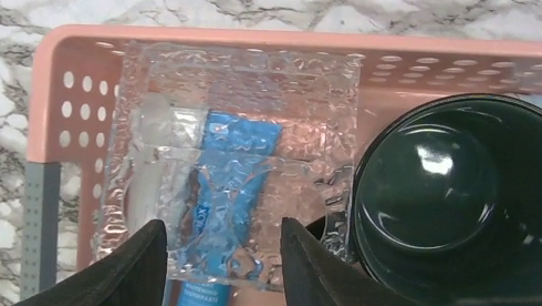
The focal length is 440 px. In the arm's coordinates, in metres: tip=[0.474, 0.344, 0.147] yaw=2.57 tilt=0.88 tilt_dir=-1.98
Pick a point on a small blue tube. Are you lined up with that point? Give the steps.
Small blue tube: pixel (238, 143)
Where the gripper would land, going straight down: (271, 202)
Offset right in the image: about -0.017 m
Offset up in the image: about 0.036 m
Image right, in the arm's axes = (cos(yaw), sin(yaw)) = (cos(2.57), sin(2.57)) = (-0.841, 0.541)
Image up, in the arm's axes = (-sin(yaw), cos(yaw)) = (-0.541, -0.841)
Move = offset right * image right + offset up * image up = -0.017 * (-0.841, 0.541) + 0.036 * (-0.541, -0.841) = (-0.005, -0.039) m
New position = tip + move = (0.474, 0.344) + (-0.005, -0.039) = (0.469, 0.305) m
Distance to move = sqrt((-0.005)^2 + (-0.039)^2) = 0.039 m
Lined up (within 0.02 m)? 0.039 >= 0.02, so no
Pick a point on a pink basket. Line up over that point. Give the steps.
Pink basket: pixel (407, 71)
Where the gripper would land, going straight down: (271, 202)
Offset right in the image: about 0.073 m
Offset up in the image: about 0.066 m
Image right, in the arm's axes = (cos(yaw), sin(yaw)) = (cos(2.57), sin(2.57)) = (-0.841, 0.541)
Image up, in the arm's axes = (-sin(yaw), cos(yaw)) = (-0.541, -0.841)
Move = offset right * image right + offset up * image up = 0.073 * (-0.841, 0.541) + 0.066 * (-0.541, -0.841) = (-0.097, -0.016) m
New position = tip + move = (0.474, 0.344) + (-0.097, -0.016) = (0.377, 0.328) m
Distance to move = sqrt((-0.097)^2 + (-0.016)^2) = 0.098 m
Already lined up (within 0.02 m)? 0.098 >= 0.02, so no
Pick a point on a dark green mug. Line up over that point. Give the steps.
Dark green mug: pixel (471, 193)
Where the gripper would land, going straight down: (271, 202)
Offset right in the image: about 0.112 m
Offset up in the image: about 0.005 m
Image right, in the arm's axes = (cos(yaw), sin(yaw)) = (cos(2.57), sin(2.57)) = (-0.841, 0.541)
Image up, in the arm's axes = (-sin(yaw), cos(yaw)) = (-0.541, -0.841)
Move = offset right * image right + offset up * image up = 0.112 * (-0.841, 0.541) + 0.005 * (-0.541, -0.841) = (-0.097, 0.056) m
New position = tip + move = (0.474, 0.344) + (-0.097, 0.056) = (0.377, 0.400) m
Distance to move = sqrt((-0.097)^2 + 0.056^2) = 0.112 m
Already lined up (within 0.02 m)? 0.112 >= 0.02, so no
